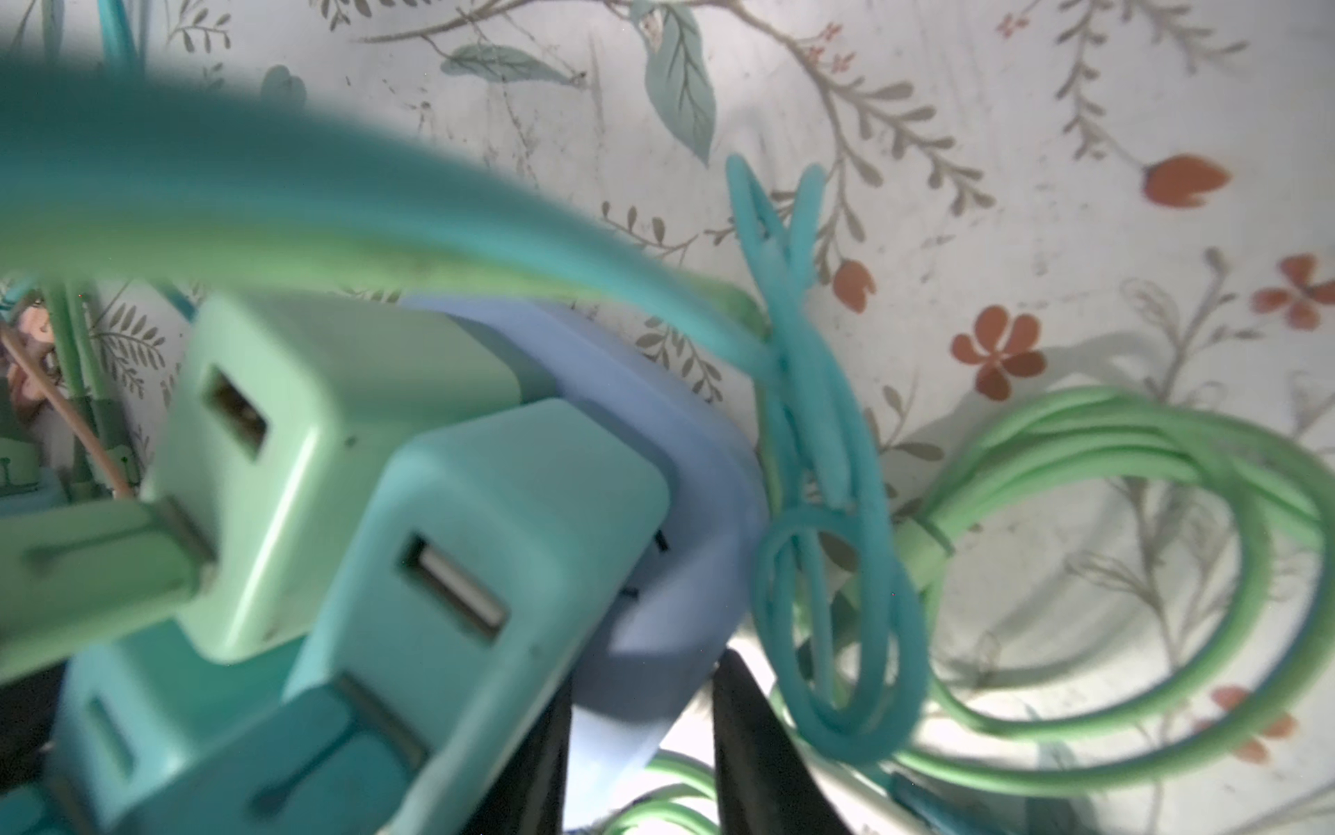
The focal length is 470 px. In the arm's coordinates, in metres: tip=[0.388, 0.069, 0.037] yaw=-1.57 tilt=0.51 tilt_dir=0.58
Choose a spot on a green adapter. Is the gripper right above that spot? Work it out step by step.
Green adapter: pixel (313, 380)
Spot straight below the gripper: (638, 674)
Offset right in the picture ≈ -0.021 m
Offset up in the picture ≈ 0.055 m
Picture right, in the arm's axes = (cos(yaw), sin(yaw)) = (cos(-1.57), sin(-1.57)) = (0.001, -1.000)
Picture up, in the arm's axes = (-sin(yaw), cos(yaw)) = (1.000, 0.001)
Move = offset right × picture right + offset up × picture up = -0.021 × (0.001, -1.000) + 0.055 × (1.000, 0.001) = (0.055, 0.021) m
Target = tip + move = (0.388, 0.069) + (0.055, 0.021) = (0.443, 0.090) m
Length of the move = √(0.055² + 0.021²) = 0.059 m
Lined up (within 0.02 m)? 0.059 ≥ 0.02, so no
